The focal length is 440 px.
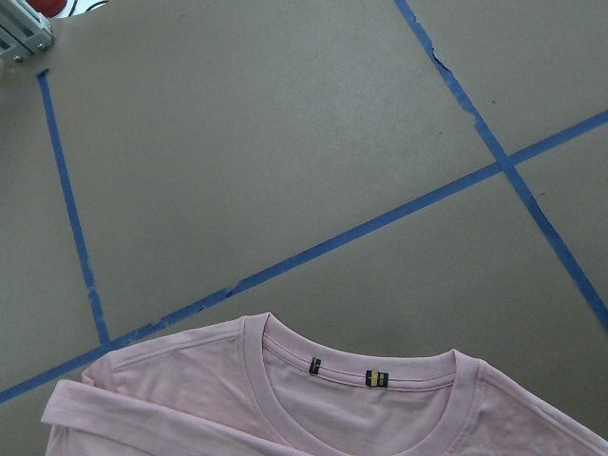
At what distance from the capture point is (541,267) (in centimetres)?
34.9

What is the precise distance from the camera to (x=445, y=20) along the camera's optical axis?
0.434 metres

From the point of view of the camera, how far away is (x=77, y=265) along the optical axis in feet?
1.425

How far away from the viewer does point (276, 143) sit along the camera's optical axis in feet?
1.408

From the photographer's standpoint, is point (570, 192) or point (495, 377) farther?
point (570, 192)

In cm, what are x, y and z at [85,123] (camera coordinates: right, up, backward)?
(-24.3, 11.5, -48.6)

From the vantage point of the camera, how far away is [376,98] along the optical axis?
0.424 metres

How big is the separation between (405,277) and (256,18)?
326 millimetres

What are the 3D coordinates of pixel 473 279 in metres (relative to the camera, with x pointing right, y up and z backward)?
(0.137, -0.043, -0.356)

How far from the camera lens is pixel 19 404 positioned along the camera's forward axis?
403 millimetres

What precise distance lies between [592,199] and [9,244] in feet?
1.818

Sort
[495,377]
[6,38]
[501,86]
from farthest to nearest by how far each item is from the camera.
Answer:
[6,38], [501,86], [495,377]

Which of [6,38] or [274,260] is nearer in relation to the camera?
[274,260]

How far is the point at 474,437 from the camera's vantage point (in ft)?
1.060

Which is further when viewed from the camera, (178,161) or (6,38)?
(6,38)

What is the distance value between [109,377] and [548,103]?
0.460 metres

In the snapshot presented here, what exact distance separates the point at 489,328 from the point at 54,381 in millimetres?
385

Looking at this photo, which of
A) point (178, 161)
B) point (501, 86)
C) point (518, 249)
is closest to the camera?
point (518, 249)

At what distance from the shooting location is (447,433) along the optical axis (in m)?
0.327

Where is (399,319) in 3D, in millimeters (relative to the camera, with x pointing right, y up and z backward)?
(77, -76, -359)

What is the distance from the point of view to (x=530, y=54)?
1.328 ft

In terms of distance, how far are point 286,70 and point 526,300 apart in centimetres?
31.2

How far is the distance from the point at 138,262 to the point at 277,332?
15.5 centimetres
